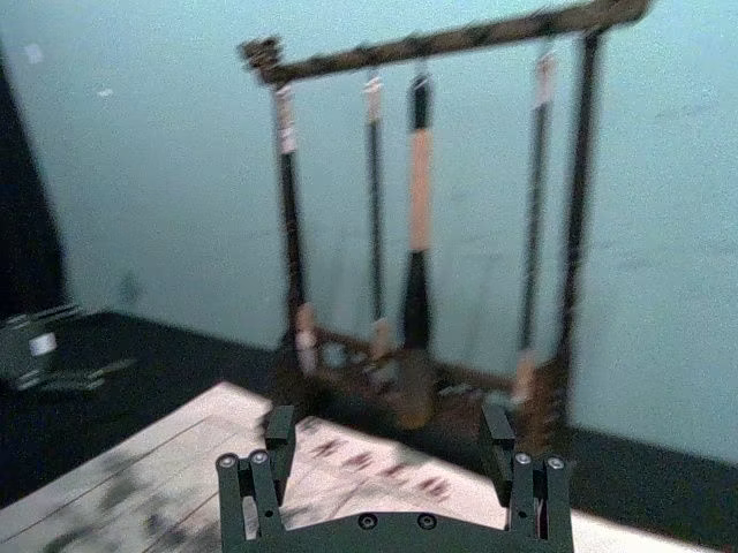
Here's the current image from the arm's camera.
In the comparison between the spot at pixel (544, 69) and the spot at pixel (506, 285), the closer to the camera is the spot at pixel (544, 69).
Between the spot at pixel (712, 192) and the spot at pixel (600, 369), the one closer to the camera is the spot at pixel (712, 192).
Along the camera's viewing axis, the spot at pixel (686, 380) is 38.3 cm out.
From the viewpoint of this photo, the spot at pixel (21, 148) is 81.9 cm away.
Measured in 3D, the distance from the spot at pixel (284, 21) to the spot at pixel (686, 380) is 54.0 cm.
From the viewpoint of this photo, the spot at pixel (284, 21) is 50.8 cm away.
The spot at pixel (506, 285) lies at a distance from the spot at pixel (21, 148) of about 88.6 cm.
